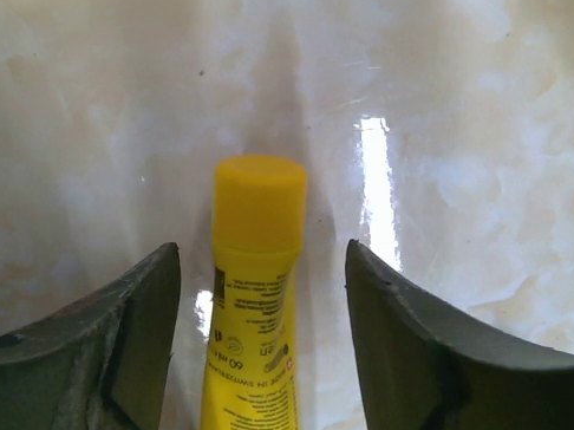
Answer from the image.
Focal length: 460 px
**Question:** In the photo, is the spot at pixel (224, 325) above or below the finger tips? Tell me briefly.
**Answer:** The spot at pixel (224, 325) appears below the finger tips in the photo.

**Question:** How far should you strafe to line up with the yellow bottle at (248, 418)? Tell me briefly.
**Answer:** Roughly 0.6 centimeters left.

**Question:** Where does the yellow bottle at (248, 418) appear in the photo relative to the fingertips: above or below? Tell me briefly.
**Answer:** The yellow bottle at (248, 418) appears below the fingertips in the photo.

